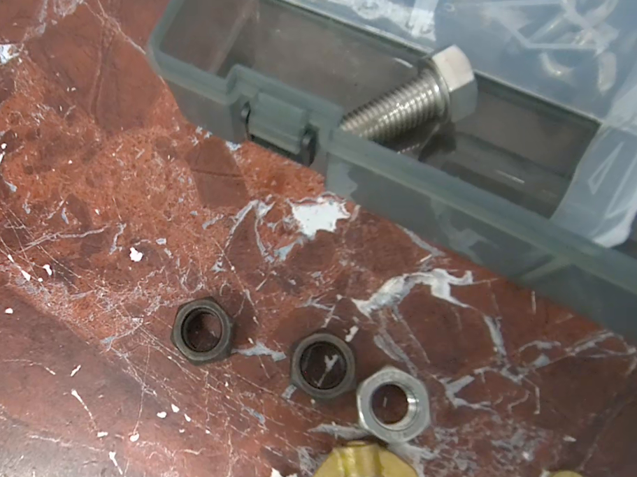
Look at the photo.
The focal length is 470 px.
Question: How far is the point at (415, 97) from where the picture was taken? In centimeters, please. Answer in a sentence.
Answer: Its depth is about 19.9cm.

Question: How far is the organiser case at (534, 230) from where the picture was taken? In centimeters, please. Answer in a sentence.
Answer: Its depth is about 15.8cm.

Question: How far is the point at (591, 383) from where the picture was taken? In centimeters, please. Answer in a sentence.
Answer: Its depth is about 19.6cm.

